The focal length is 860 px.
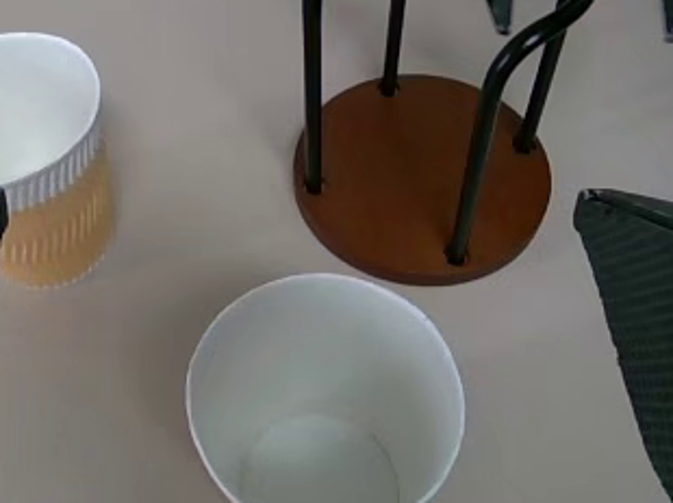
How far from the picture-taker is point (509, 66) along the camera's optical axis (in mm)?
241

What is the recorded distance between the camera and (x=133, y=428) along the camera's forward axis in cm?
30.9

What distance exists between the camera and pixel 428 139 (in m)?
0.37

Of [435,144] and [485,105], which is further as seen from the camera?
[435,144]

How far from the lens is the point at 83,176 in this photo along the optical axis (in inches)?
11.28

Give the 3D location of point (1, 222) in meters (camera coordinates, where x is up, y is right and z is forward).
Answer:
(0.003, -0.040, 0.097)

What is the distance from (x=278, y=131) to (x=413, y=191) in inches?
2.67

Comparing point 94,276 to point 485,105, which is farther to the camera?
point 94,276

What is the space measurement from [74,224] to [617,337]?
0.787 feet

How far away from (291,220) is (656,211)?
266 millimetres

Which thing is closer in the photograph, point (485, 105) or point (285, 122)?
point (485, 105)

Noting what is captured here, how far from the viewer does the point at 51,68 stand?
29.3cm

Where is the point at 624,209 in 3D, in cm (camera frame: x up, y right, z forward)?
(0.5, 3.2, 10.1)

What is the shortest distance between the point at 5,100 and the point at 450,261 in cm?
17.8

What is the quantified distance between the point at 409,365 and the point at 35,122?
6.43 inches

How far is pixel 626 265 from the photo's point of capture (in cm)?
10.1

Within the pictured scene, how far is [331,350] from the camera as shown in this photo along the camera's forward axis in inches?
10.53

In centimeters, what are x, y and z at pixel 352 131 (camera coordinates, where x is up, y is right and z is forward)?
(5.2, 0.6, 36.9)

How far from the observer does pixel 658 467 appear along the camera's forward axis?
97 mm

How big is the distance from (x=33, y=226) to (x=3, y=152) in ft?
0.12

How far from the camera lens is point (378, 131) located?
14.52 inches
